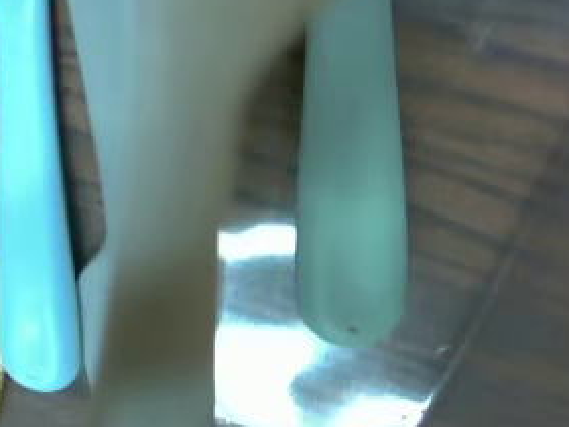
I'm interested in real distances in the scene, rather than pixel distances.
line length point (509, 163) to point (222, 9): 6cm.
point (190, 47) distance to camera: 12cm.
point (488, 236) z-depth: 15cm.
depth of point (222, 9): 12cm.
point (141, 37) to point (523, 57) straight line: 7cm.
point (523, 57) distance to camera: 13cm.
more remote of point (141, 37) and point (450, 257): Point (450, 257).
